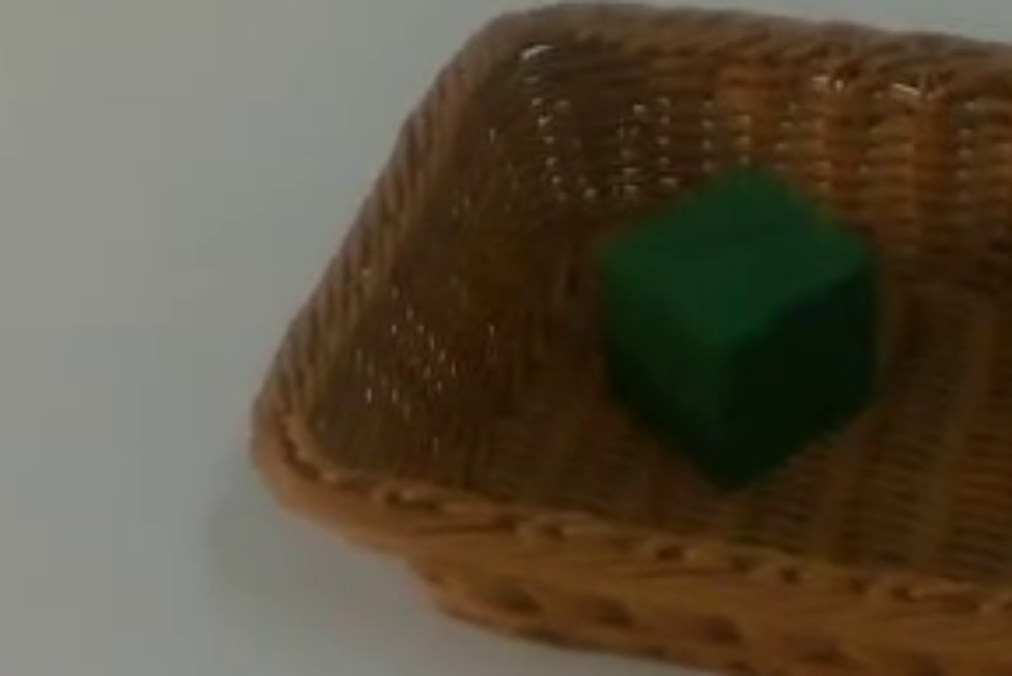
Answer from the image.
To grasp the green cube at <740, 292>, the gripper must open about 7.4 cm.
